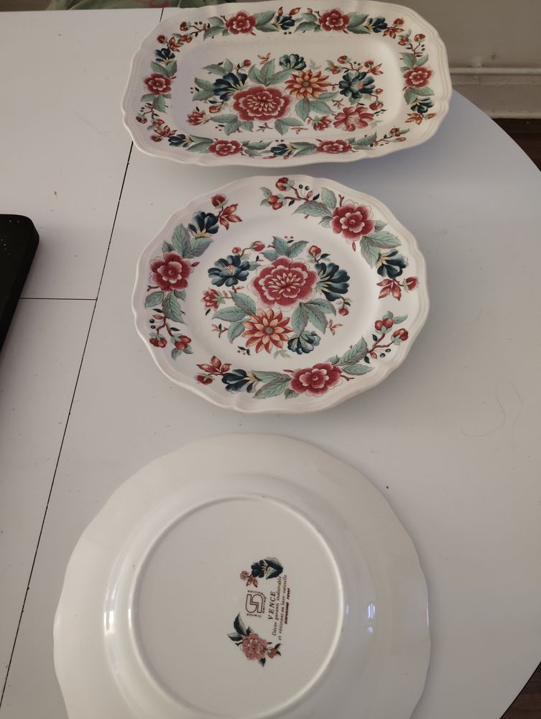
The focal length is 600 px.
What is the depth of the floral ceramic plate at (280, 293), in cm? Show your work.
Edges: (131, 299), (428, 297)
Actual size ≈ 25.2 cm
Apparent size = √((428 − 131)² + (299 − 297)²) = 297 px
Distance = focal length × actual size / apparent size = 600 × 25.2 / 297 = 50.9 cm
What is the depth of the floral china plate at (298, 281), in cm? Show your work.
Edges: (133, 294), (429, 295)
Actual size ≈ 25.1 cm
Apparent size = √((429 − 133)² + (295 − 294)²) = 296 px
Distance = focal length × actual size / apparent size = 600 × 25.1 / 296 = 50.9 cm
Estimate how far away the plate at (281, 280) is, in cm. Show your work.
Edges: (131, 298), (429, 298)
Actual size ≈ 25.2 cm
Apparent size = 429 − 131 = 298 px
Distance = focal length × actual size / apparent size = 600 × 25.2 / 298 = 50.7 cm
